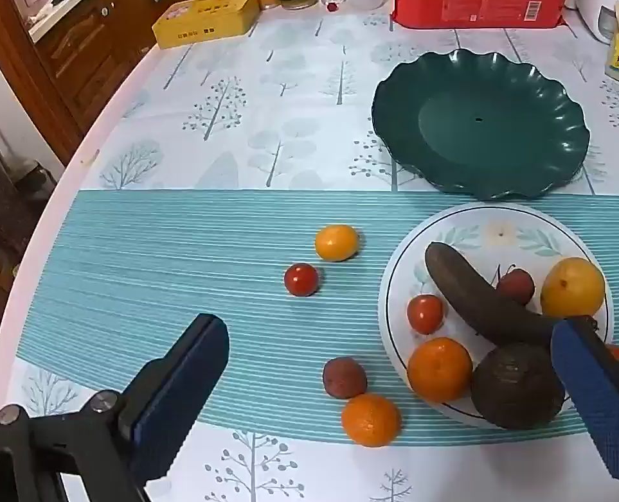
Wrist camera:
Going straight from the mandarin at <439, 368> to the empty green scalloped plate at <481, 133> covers 26.4cm.
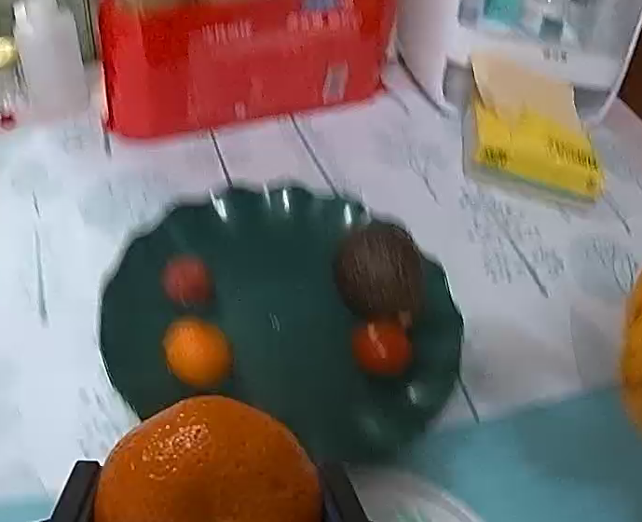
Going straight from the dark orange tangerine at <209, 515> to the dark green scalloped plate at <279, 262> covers 34.0cm.
